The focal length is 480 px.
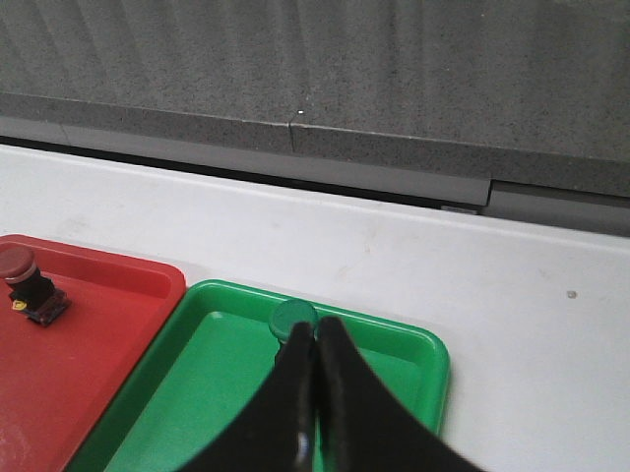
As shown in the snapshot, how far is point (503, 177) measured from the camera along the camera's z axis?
499 mm

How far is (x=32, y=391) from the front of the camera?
426 millimetres

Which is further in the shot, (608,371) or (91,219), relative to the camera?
(91,219)

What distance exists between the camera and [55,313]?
48.7 cm

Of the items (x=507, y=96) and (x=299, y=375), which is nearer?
(x=299, y=375)

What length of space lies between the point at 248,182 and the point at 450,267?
28.3cm

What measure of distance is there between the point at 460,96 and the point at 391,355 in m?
0.310

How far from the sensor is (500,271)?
488 mm

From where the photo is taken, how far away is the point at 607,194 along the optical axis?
0.487 meters

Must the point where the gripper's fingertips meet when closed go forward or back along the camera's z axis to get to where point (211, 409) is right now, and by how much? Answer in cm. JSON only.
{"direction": "forward", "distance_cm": 28.6}

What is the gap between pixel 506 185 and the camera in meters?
0.525

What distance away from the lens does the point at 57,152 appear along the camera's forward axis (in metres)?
0.727

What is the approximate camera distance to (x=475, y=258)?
0.504 m

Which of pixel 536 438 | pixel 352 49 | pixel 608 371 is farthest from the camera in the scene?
pixel 352 49

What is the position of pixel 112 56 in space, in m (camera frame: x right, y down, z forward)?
(-0.296, -0.249, 0.725)

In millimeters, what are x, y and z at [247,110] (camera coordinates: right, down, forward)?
(-77, -136, 579)

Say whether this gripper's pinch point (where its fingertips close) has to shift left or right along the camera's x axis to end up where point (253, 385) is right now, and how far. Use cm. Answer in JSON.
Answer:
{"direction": "left", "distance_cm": 5.3}

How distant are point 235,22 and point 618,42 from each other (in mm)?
548

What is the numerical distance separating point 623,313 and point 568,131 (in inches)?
7.17

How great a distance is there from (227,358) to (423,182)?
0.290 meters

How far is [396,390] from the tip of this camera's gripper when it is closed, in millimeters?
312

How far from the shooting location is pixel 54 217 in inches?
24.17

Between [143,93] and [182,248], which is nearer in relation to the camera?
[182,248]

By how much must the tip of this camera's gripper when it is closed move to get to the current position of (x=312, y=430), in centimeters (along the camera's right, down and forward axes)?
(-0.3, -0.1, -4.3)

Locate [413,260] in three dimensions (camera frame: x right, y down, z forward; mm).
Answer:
(107, 37, 508)

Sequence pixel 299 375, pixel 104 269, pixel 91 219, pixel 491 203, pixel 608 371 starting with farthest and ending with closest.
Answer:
pixel 91 219, pixel 491 203, pixel 104 269, pixel 608 371, pixel 299 375

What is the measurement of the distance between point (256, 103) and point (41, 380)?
0.367 meters
